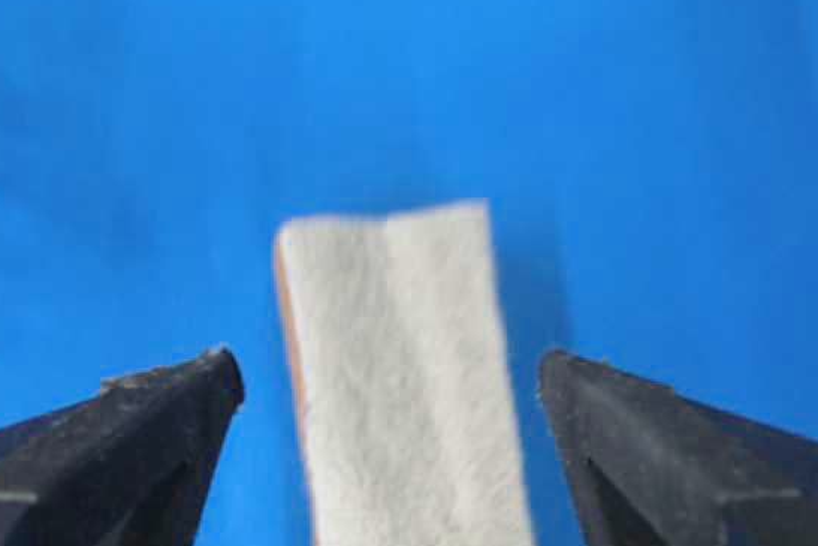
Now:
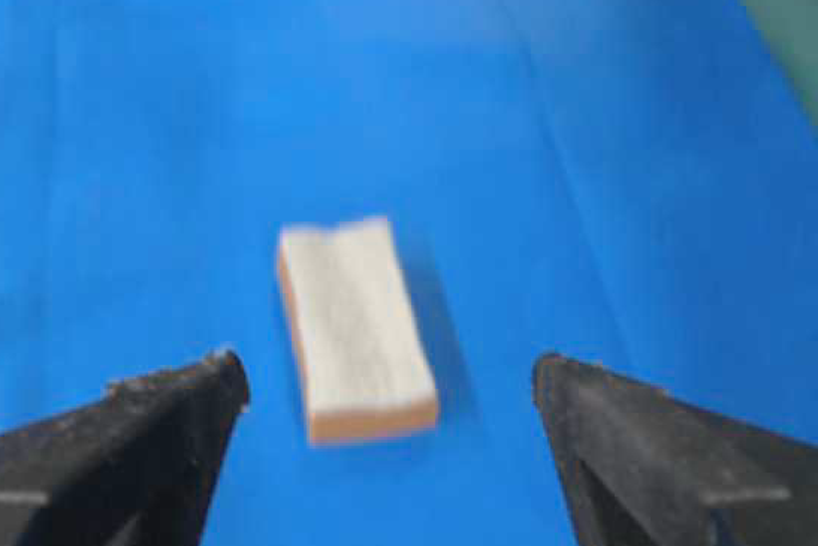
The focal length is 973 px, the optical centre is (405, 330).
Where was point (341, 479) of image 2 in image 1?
out of view
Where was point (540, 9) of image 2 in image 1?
out of view
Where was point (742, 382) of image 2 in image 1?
out of view
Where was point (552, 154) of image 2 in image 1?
[777, 66]
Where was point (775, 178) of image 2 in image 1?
out of view
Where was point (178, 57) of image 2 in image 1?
out of view
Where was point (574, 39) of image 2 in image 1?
out of view
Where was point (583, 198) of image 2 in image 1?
out of view
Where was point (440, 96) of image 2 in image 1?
out of view
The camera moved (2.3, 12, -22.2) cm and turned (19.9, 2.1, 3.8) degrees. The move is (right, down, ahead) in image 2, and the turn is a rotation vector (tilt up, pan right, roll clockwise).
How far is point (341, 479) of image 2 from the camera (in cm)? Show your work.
Same point in image 1: out of view, so can't triangulate
Depth ≈ 41.9 cm
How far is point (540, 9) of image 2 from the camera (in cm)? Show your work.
Same point in image 1: out of view, so can't triangulate
Depth ≈ 63.5 cm
